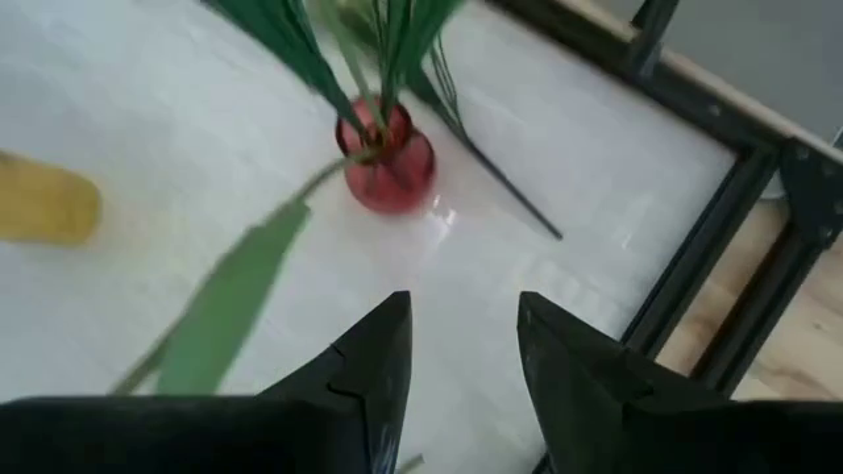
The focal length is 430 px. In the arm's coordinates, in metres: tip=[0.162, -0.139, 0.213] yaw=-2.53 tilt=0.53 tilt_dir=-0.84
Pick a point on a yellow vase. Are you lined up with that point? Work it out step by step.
Yellow vase: at (48, 196)
Spot straight below the gripper: (460, 311)
Gap right in the image ≈ -0.297 m
Gap up in the image ≈ 0.080 m
Image right, in the arm's axes = (cos(yaw), sin(yaw)) = (cos(-2.53), sin(-2.53)) = (-0.819, -0.574)
Image up, in the arm's axes = (-sin(yaw), cos(yaw)) = (0.574, -0.819)
Move = gap right × image right + gap up × image up = -0.297 × (-0.819, -0.574) + 0.080 × (0.574, -0.819) = (0.289, 0.105) m
Goal = tip + move = (0.162, -0.139) + (0.289, 0.105) = (0.451, -0.034) m
Distance to move = √(0.289² + 0.105²) = 0.307 m
Lined up (within 0.02 m)? 0.307 ≥ 0.02, so no
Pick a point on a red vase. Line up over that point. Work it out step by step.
Red vase: at (390, 182)
Spot straight below the gripper: (460, 311)
Gap right in the image ≈ -0.048 m
Gap up in the image ≈ 0.087 m
Image right, in the arm's axes = (cos(yaw), sin(yaw)) = (cos(-2.53), sin(-2.53)) = (-0.819, -0.574)
Image up, in the arm's axes = (-sin(yaw), cos(yaw)) = (0.574, -0.819)
Move = gap right × image right + gap up × image up = -0.048 × (-0.819, -0.574) + 0.087 × (0.574, -0.819) = (0.089, -0.044) m
Goal = tip + move = (0.162, -0.139) + (0.089, -0.044) = (0.251, -0.183) m
Distance to move = √(0.089² + (-0.044)²) = 0.099 m
Already lined up (within 0.02 m)? 0.099 ≥ 0.02, so no
